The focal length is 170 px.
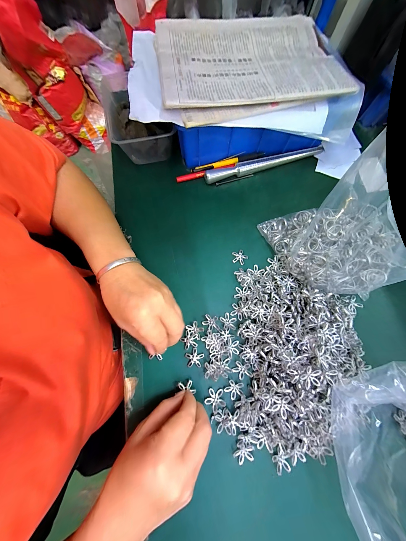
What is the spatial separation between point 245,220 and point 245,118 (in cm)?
14.0

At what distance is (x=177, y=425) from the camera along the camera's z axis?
0.169m

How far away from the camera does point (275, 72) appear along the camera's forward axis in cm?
25.6

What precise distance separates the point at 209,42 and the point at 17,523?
0.583 meters

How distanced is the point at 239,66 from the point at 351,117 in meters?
0.191

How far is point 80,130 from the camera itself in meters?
1.219

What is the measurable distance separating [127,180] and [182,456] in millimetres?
384

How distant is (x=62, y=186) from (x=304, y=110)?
34.9 centimetres

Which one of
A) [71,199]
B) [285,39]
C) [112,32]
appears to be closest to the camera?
[71,199]

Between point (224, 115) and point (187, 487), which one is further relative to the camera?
point (224, 115)

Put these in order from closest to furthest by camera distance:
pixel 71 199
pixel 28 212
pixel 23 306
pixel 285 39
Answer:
pixel 23 306 → pixel 28 212 → pixel 71 199 → pixel 285 39

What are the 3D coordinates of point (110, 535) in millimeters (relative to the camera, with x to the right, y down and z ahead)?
(-75, 217, 143)

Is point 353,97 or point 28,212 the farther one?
point 353,97

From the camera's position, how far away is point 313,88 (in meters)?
0.238

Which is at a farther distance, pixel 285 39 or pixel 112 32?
pixel 112 32

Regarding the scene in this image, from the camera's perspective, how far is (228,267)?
0.915ft

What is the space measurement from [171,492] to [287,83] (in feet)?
1.570

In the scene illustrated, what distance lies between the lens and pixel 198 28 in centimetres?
28.2

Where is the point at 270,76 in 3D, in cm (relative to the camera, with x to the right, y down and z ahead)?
(9.8, -28.1, 25.2)

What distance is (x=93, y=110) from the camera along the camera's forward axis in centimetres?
122.4

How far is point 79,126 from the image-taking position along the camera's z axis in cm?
120.7

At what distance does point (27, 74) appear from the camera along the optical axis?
1025mm

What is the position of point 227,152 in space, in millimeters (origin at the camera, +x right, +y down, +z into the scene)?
(43, -210, 311)
